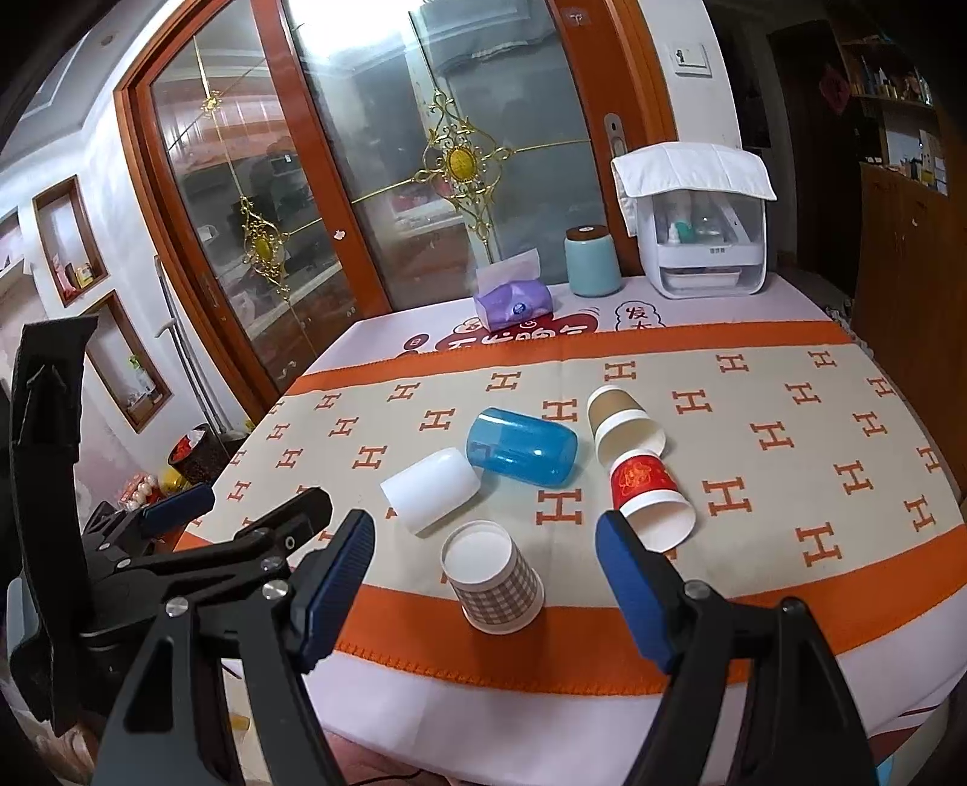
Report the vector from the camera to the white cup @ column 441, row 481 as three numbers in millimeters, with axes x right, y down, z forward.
(-43, 64, 361)
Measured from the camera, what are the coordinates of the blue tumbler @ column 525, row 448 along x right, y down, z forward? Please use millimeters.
(40, 32, 362)
